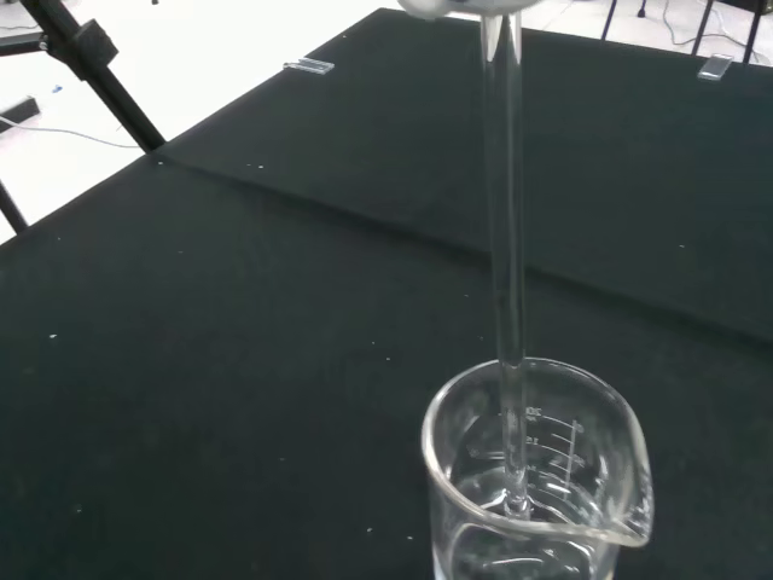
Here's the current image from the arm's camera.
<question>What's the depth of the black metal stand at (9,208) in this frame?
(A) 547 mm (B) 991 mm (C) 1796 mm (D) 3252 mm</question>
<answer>(B)</answer>
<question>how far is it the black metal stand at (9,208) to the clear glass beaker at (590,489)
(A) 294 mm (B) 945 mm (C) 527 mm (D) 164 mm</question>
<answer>(B)</answer>
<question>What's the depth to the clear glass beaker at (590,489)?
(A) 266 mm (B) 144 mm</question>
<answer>(A)</answer>
